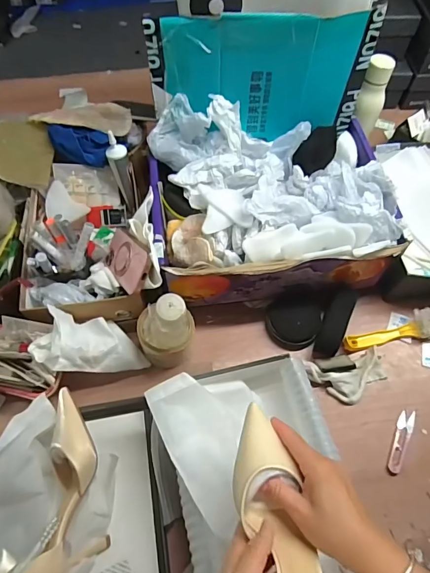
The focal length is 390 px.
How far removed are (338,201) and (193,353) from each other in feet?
1.12

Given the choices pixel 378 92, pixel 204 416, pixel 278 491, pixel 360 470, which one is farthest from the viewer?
pixel 378 92

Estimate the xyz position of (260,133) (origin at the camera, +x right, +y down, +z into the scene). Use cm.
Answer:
(8.4, -28.3, 72.6)

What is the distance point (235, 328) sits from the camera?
0.70 meters

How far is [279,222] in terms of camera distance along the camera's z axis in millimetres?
621

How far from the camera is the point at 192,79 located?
0.63 meters

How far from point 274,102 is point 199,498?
0.61 meters

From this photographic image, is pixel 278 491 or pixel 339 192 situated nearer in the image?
pixel 278 491

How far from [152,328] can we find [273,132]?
0.42m

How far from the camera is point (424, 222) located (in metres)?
0.78

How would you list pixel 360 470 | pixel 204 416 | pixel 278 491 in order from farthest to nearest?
pixel 360 470 → pixel 204 416 → pixel 278 491

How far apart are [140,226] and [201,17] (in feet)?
1.02

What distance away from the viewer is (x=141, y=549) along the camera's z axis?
537 millimetres

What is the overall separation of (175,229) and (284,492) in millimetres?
422

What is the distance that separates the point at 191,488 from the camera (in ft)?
1.56

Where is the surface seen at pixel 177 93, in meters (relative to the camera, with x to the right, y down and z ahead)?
(-0.063, -0.319, 0.649)

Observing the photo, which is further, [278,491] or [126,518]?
[126,518]

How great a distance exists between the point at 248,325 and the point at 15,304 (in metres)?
0.38

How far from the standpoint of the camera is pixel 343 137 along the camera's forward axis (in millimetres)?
742

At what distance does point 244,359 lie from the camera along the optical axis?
2.217 ft

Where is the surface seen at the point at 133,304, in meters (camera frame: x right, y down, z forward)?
(-0.132, 0.030, 0.633)

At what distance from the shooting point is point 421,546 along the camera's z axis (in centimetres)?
53.7
